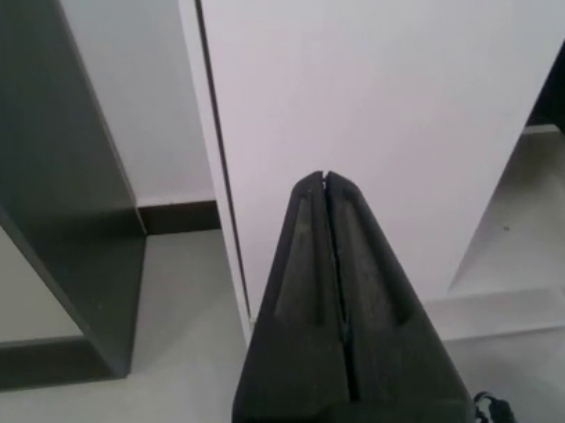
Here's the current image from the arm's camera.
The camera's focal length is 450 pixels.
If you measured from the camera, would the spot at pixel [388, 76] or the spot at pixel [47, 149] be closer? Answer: The spot at pixel [388, 76].
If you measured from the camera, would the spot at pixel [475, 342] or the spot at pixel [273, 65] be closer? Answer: The spot at pixel [273, 65].
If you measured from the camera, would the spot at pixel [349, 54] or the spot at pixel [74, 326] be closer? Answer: The spot at pixel [349, 54].
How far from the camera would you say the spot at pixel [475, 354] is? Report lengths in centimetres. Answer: Around 60.4cm.
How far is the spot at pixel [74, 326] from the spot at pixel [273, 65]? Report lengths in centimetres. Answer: Around 36.5cm.
